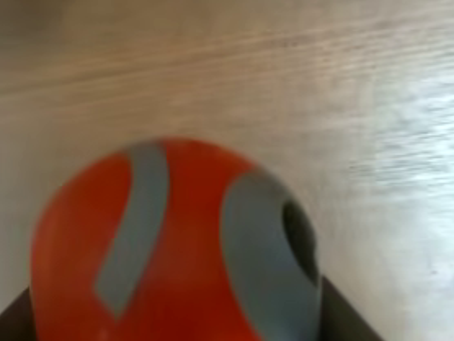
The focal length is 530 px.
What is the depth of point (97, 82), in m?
0.178
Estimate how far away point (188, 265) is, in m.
0.068
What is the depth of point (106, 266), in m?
0.070
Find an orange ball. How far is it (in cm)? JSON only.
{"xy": [175, 271], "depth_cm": 6.8}
